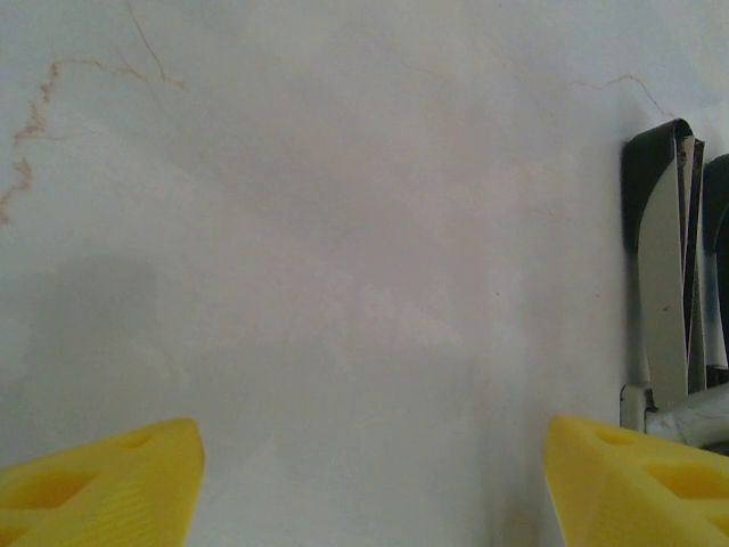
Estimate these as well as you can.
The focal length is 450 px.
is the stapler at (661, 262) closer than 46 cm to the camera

Yes

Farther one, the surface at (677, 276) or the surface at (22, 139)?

The surface at (677, 276)

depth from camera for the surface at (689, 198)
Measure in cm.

Around 22.0 cm

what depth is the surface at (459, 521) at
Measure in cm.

Around 17.2 cm

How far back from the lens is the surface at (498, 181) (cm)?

Around 19.1 cm

